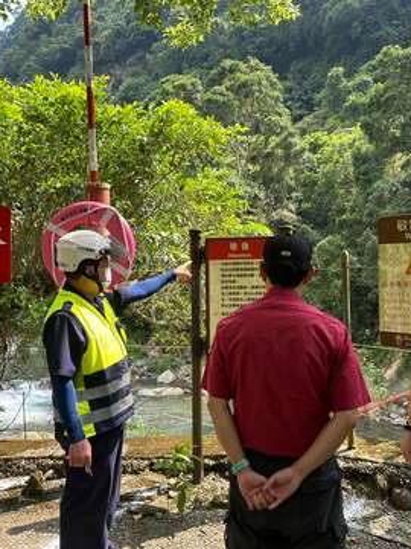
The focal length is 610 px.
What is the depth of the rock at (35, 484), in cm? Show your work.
Opposite edges: (35, 470), (35, 498)
Real span ≈ 19.0 cm
Span in the image = 498 − 470 = 28 px
Distance from the camera = focal length × real span / span in the image = 610 × 19.0 / 28 = 413.9 cm
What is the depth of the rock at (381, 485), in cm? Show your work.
Opposite edges: (378, 471), (385, 498)
Real span ≈ 18.4 cm
Span in the image = √((385 − 378)² + (498 − 471)²) = 28 px
Distance from the camera = focal length × real span / span in the image = 610 × 18.4 / 28 = 400.9 cm
